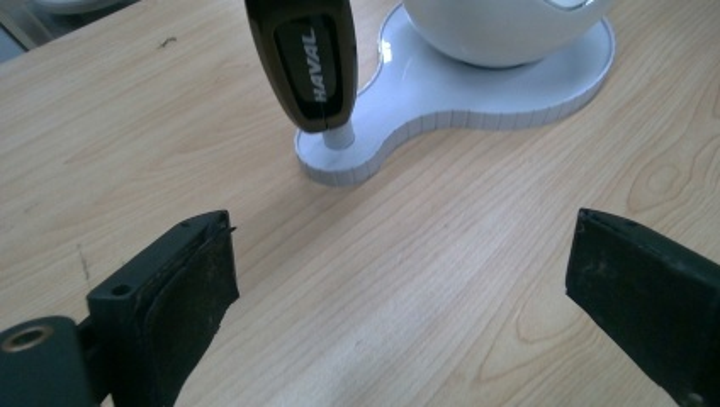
[INFO] the spot at (131, 275) depth (from camera): 0.06 metres
[INFO] depth reading for the spot at (289, 301): 0.20 metres
[INFO] dark key fob position in the image: (303, 58)
